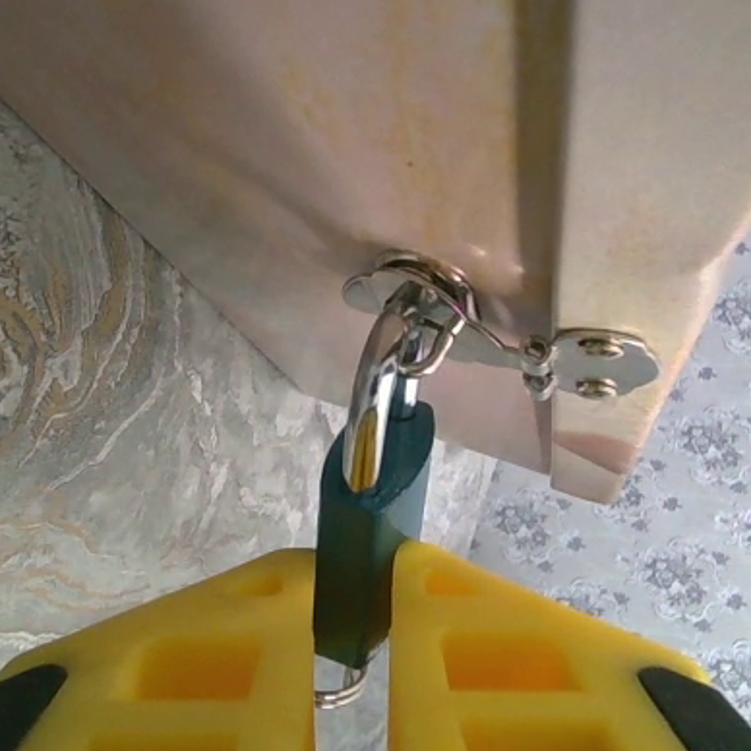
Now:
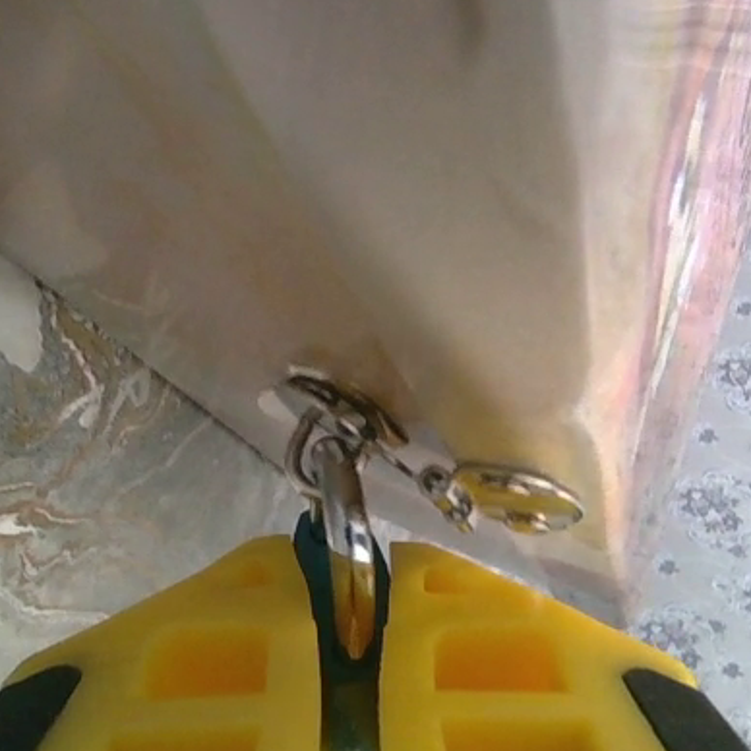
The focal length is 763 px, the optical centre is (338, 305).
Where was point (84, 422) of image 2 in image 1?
[4, 410]
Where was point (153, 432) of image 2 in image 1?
[84, 420]
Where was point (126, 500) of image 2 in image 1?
[53, 500]
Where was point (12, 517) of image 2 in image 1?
out of view
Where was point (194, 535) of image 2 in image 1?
[128, 536]
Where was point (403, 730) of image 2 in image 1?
on the gripper
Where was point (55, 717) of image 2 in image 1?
on the gripper
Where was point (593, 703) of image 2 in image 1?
on the gripper
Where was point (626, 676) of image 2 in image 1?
on the gripper
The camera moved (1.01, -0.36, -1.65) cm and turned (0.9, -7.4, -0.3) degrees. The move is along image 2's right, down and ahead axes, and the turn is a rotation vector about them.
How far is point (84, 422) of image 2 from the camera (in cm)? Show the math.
In image 1: (4, 410)
Lens distortion: small
With the camera's turn undone = (4, 410) rotated by (-0.9, 7.4, 0.3) degrees = (115, 416)
Shift in x = 115 - 84 = 31 px
Pixels from centre = 115 - 338 = -223 px
Depth = (focal length * move right - pixels from centre * move ahead) / shift = (763 * 1.01 - (-223) * (-1.65)) / 31 = (770.63 - 367.95) / 31 = 402.68 / 31 = 13.0 cm
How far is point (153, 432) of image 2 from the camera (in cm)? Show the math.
In image 1: (84, 420)
Lens distortion: small
With the camera's turn undone = (84, 420) rotated by (-0.9, 7.4, 0.3) degrees = (188, 427)
Shift in x = 188 - 153 = 35 px
Pixels from centre = 188 - 338 = -150 px
Depth = (focal length * move right - pixels from centre * move ahead) / shift = (763 * 1.01 - (-150) * (-1.65)) / 35 = (770.63 - 247.5) / 35 = 523.13 / 35 = 14.9 cm
